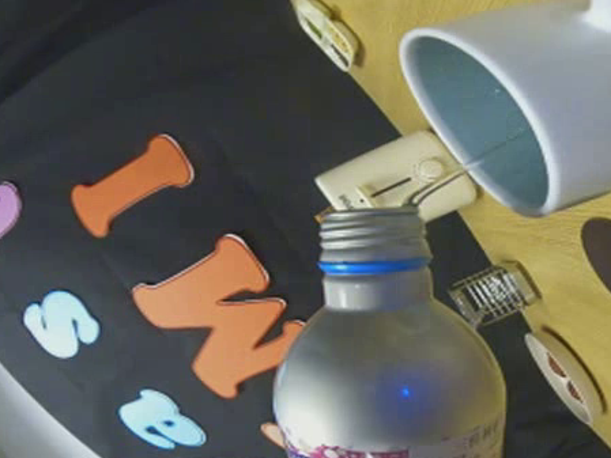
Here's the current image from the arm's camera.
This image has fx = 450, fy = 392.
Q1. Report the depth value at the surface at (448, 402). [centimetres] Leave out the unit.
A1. 9.2

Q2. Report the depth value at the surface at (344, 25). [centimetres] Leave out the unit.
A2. 48.8

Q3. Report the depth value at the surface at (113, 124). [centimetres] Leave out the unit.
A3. 87.1

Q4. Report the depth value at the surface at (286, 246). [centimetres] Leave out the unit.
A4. 92.7

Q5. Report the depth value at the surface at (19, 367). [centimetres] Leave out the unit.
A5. 105.1

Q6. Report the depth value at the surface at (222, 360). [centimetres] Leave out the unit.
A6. 100.9

